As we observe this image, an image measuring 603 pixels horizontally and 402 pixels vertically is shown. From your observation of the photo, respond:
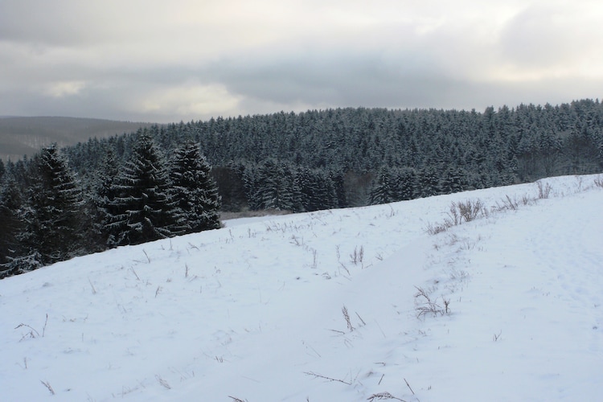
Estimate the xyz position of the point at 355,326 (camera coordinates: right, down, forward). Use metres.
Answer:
(0.81, 1.88, 5.43)

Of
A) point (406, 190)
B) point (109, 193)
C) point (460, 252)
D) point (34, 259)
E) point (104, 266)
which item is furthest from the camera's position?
point (406, 190)

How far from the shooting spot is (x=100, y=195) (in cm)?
2877

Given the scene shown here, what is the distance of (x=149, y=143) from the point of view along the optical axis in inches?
966

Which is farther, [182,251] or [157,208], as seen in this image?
[157,208]

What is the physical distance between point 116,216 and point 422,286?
2332 cm

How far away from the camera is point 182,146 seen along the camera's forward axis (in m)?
26.6

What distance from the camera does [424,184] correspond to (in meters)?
77.8

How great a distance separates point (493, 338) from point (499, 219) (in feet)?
25.5

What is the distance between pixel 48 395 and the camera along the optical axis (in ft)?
17.3

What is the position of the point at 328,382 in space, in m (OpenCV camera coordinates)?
(0.28, 1.87, 3.75)

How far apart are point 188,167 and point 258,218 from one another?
19129 millimetres

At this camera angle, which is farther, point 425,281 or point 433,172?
point 433,172

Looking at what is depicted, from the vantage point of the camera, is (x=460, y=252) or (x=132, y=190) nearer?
(x=460, y=252)

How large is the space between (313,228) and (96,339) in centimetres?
792

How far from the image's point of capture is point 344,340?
4.96 metres

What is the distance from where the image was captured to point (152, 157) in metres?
24.6

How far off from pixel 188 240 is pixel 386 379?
11.2 m

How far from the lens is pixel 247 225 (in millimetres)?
16172

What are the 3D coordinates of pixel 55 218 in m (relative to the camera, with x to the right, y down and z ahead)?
(-15.60, 1.10, 23.11)

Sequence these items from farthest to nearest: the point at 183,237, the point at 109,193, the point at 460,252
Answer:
the point at 109,193, the point at 183,237, the point at 460,252

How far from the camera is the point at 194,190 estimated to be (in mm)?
26766

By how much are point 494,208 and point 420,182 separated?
66.8 m
